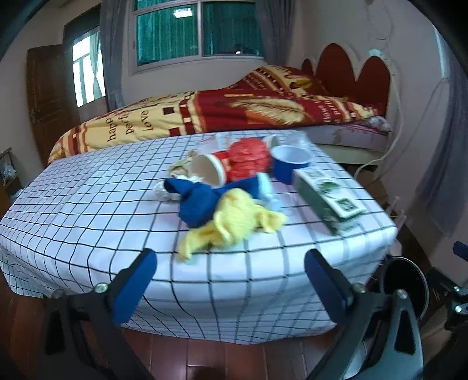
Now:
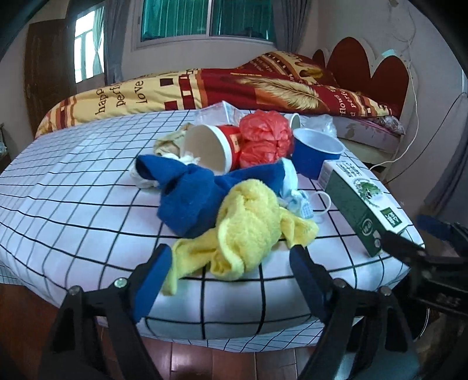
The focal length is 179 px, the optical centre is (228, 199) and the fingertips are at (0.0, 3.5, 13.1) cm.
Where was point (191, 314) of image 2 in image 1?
[201, 276]
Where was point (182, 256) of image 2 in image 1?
[193, 237]
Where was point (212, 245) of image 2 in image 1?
[211, 228]
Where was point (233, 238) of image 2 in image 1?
[223, 221]
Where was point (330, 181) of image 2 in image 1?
[300, 184]
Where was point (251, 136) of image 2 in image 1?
[236, 159]
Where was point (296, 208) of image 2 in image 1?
[268, 205]
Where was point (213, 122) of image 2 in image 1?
[210, 150]
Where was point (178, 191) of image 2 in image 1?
[190, 200]
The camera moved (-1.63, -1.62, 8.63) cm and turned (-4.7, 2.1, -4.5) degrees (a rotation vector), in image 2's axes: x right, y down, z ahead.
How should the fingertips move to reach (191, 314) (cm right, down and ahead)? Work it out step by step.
In image 1: (201, 276)
Lens distortion: too large to triangulate
Estimated depth ≈ 11.1 cm
Right of the camera ≈ -2.8 cm
Down from the camera ≈ 8.6 cm
Offset = (right, down, depth) − fingertips = (-2.8, 8.6, 11.1) − (0.0, 3.5, 13.1) = (-2.8, 5.1, -2.0) cm
Would closing now pinch that exact spot? no
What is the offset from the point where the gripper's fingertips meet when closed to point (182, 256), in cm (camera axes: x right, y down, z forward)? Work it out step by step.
In image 1: (193, 237)
Lens distortion: small
Without the rotation = (193, 237) rotated by (4.7, -2.1, 4.5) degrees = (184, 219)
Disparity in y = 219 − 256 = -37 px
Pixels from centre = 219 − 199 = 20 px
Depth = (focal length × move down − pixels from centre × move ahead) ÷ disparity = (179 × (-1.62) − 20 × 8.63) ÷ (-37) = (-289.98 − 172.6) ÷ (-37) = -462.58 ÷ (-37) = 12.5 cm
Right of the camera ≈ -3.4 cm
Down from the camera ≈ 4.2 cm
Offset = (right, down, depth) − fingertips = (-3.4, 4.2, 12.5) − (0.0, 3.5, 13.1) = (-3.4, 0.7, -0.6) cm
Would closing now pinch that exact spot? maybe
